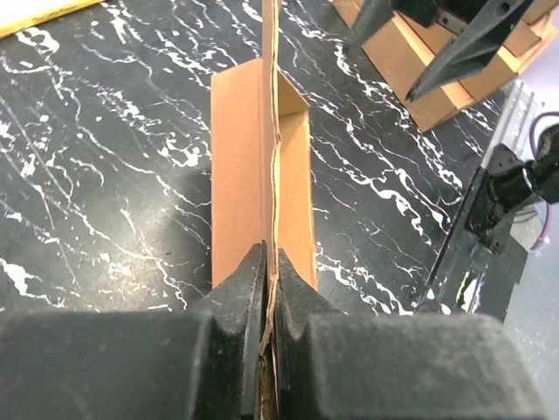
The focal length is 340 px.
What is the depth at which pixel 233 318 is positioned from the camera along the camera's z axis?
74 millimetres

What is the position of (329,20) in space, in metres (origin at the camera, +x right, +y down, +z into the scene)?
(0.089, -0.300, 0.533)

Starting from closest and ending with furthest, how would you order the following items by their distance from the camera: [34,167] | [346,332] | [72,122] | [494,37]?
[346,332] < [494,37] < [34,167] < [72,122]

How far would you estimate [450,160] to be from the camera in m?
0.525

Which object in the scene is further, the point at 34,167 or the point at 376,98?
the point at 376,98

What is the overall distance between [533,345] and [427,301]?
0.592 ft

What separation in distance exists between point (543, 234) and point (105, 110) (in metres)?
0.656

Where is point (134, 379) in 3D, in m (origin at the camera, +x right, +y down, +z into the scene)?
(-0.012, 0.015, 0.030)

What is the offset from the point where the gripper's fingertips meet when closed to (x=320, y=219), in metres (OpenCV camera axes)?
(0.059, -0.011, 0.259)

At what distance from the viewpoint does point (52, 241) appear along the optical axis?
303mm

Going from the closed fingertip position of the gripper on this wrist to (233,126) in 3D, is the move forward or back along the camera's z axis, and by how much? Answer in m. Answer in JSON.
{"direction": "forward", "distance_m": 0.096}

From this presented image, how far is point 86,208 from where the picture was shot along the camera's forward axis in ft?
1.053

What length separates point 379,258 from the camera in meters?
0.419

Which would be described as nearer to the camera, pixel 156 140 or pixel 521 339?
pixel 156 140

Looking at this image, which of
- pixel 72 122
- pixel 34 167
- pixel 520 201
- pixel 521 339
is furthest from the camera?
pixel 520 201

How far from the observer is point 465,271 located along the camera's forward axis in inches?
18.22

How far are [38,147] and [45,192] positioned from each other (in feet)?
0.153

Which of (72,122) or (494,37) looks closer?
(494,37)

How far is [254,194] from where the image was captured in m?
0.221

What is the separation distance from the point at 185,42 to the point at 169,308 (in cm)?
31.9

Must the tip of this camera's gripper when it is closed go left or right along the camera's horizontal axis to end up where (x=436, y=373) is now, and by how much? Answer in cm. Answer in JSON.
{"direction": "right", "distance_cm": 1.6}

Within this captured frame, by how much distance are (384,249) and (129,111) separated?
33.8 cm

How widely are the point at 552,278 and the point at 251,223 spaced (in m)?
0.544

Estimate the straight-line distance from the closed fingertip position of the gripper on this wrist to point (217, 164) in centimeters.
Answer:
11.5

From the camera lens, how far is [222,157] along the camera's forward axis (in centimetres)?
24.4

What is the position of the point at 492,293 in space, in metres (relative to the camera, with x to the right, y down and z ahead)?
(0.301, 0.112, 0.466)

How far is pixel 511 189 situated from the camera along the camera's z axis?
0.491m
